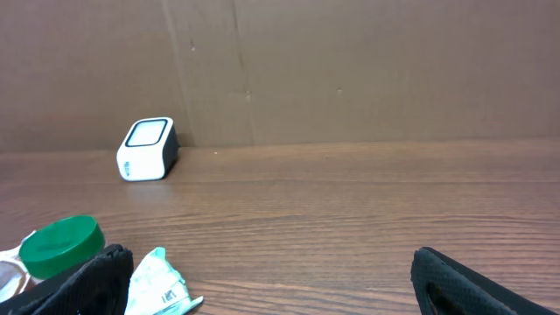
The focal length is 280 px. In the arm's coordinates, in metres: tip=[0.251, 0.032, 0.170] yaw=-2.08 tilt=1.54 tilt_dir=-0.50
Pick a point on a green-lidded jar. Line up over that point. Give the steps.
Green-lidded jar: at (68, 241)
Going straight down, the gripper lands: below the picture
Gap right in the picture ~ -0.215 m
Gap up in the picture ~ 0.137 m
Picture right, in the arm's axes = (cos(yaw), sin(yaw)) = (cos(-2.08), sin(-2.08)) = (-0.487, -0.873)
Picture up, in the arm's axes = (-sin(yaw), cos(yaw)) = (0.873, -0.487)
Move = gap right * picture right + gap up * picture up = -0.215 * (-0.487, -0.873) + 0.137 * (0.873, -0.487) = (0.224, 0.121) m
Goal = tip + move = (0.251, 0.032) + (0.224, 0.121) = (0.475, 0.153) m
Length of the move = sqrt(0.224**2 + 0.121**2) = 0.255 m
Lined up already (within 0.02 m)? 0.255 >= 0.02, so no
